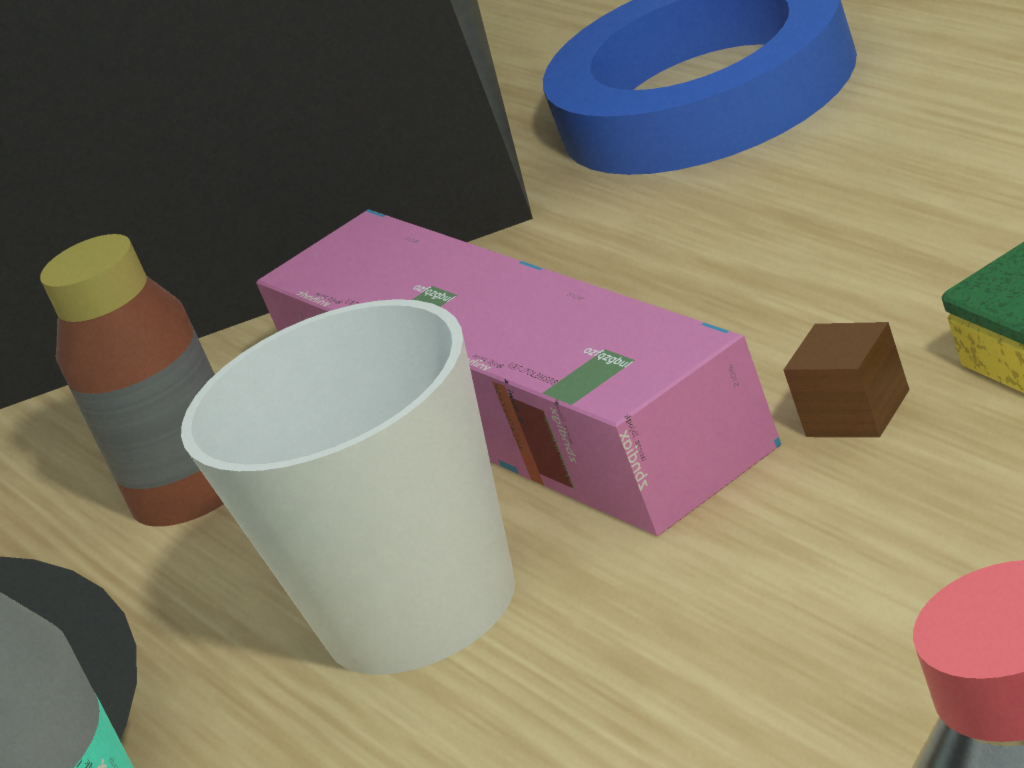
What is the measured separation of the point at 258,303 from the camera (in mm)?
969

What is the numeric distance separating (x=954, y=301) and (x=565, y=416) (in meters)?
0.115

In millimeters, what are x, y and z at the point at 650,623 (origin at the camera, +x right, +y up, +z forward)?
(37, -64, 729)

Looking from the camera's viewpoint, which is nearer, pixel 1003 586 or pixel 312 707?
pixel 1003 586

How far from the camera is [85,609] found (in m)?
0.797

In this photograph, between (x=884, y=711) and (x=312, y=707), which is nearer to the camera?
(x=884, y=711)

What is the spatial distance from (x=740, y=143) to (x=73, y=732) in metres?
0.441

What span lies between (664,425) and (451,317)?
67 mm

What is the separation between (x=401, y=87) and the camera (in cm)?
93.6

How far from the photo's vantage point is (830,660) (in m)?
0.688

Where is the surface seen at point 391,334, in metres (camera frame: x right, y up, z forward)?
(-0.034, 0.014, 0.765)

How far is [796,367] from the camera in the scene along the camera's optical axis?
30.27 inches

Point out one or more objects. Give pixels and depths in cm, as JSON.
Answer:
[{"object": "box", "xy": [559, 367], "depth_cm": 78.2}, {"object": "cup", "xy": [371, 502], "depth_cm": 71.1}]

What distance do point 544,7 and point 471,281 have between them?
31.2cm

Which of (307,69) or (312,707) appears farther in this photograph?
(307,69)

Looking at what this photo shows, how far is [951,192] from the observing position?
877 millimetres

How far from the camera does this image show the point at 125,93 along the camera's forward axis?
3.043 ft

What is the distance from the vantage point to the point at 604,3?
3.654 feet
